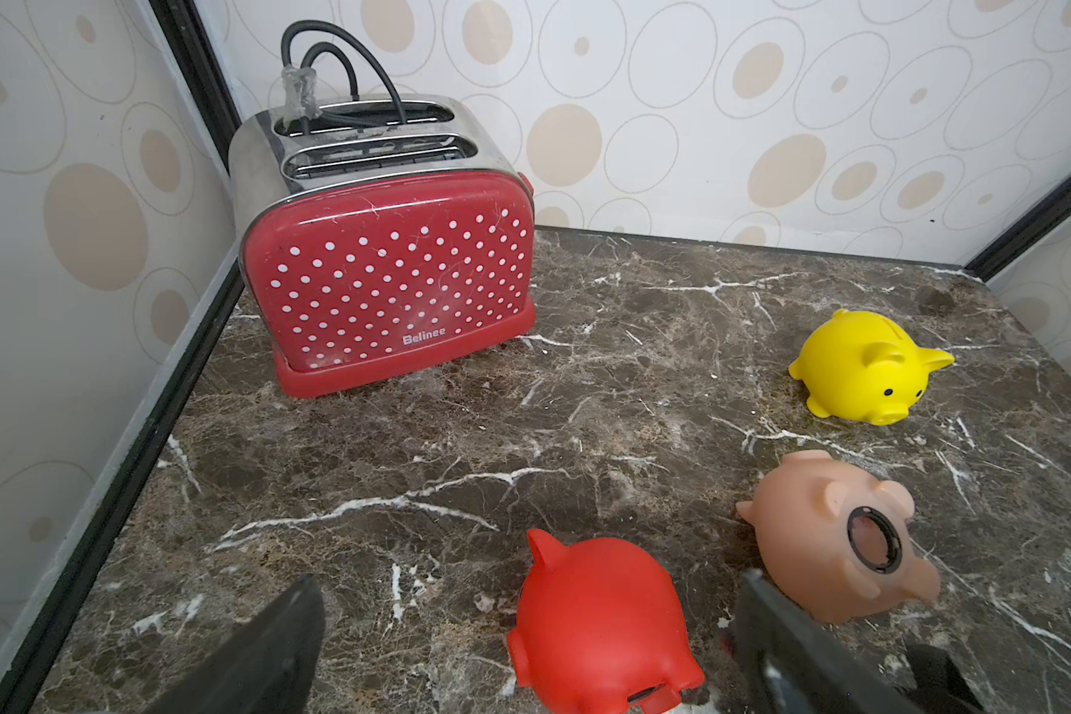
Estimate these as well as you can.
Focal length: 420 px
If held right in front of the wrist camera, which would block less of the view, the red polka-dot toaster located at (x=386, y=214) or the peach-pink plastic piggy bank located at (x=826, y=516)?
the peach-pink plastic piggy bank

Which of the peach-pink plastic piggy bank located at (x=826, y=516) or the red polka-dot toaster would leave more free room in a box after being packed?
the peach-pink plastic piggy bank

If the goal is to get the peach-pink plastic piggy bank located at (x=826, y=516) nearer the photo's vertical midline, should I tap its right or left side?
right

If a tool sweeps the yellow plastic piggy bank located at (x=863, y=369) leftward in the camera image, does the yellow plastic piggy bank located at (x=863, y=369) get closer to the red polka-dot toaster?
yes

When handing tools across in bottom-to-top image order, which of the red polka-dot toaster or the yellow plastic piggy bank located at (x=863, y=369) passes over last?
the red polka-dot toaster

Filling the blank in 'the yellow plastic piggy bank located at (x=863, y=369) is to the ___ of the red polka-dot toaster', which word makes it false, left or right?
left

